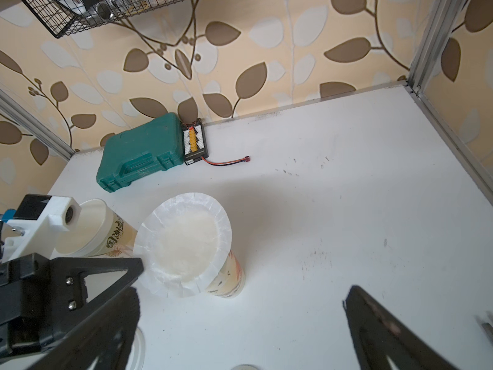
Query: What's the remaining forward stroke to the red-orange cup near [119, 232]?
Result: 20.7 centimetres.
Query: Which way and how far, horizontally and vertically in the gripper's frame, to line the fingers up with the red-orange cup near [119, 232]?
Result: Go 20.0 centimetres left and 13.5 centimetres down.
